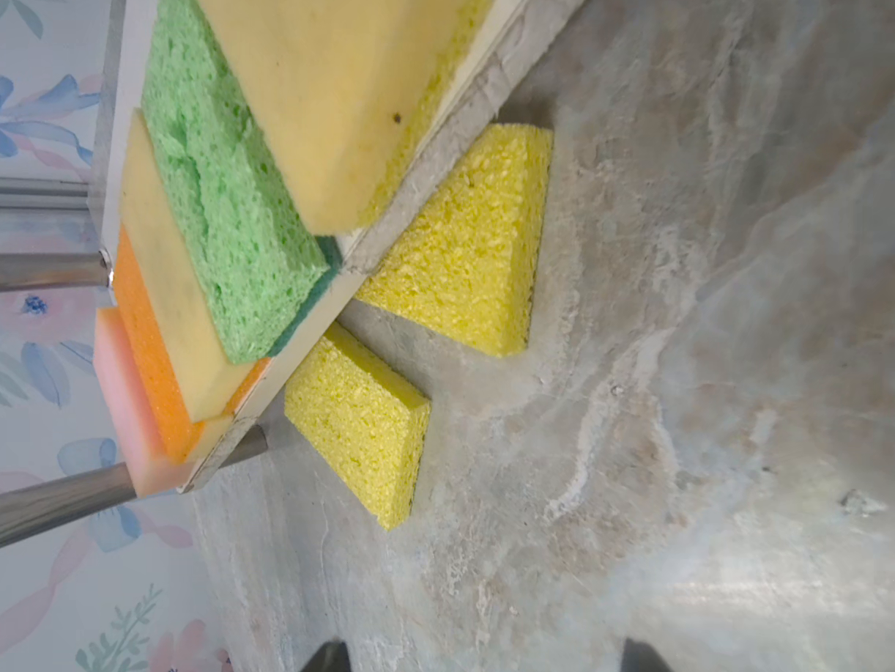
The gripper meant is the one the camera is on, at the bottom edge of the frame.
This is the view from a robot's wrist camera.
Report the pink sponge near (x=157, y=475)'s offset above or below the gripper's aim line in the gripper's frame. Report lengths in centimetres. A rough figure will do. Down 10 centimetres
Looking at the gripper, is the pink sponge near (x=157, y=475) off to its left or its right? Left
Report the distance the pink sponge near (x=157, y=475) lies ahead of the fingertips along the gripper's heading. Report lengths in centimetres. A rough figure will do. ~20 centimetres
